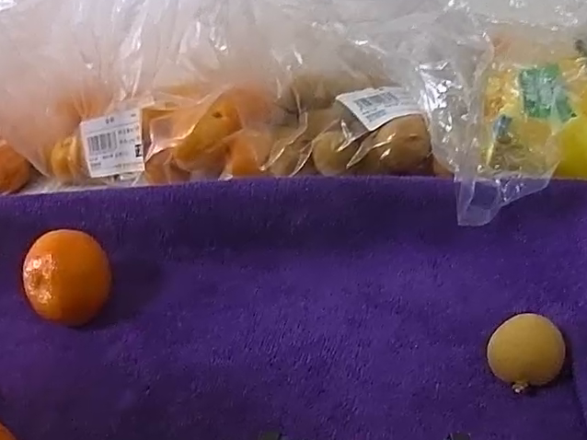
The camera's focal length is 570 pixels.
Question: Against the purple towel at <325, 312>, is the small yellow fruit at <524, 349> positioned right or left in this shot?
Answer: right

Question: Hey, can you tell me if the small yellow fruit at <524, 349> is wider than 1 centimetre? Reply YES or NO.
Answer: YES

